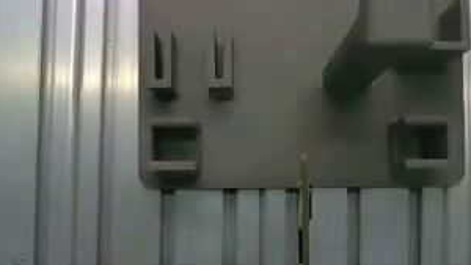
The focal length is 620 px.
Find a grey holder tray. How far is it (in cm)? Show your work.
Location: (305, 10)
Opposite edges: (140, 15), (467, 15)
Size in the image = 467 - 140 = 327 px
Real size ≈ 20.0 cm
Distance from the camera = focal length * real size / size in the image = 620 * 20.0 / 327 = 37.9 cm
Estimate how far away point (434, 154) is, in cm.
36.9
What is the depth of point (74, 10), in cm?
40.2
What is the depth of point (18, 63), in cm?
39.9
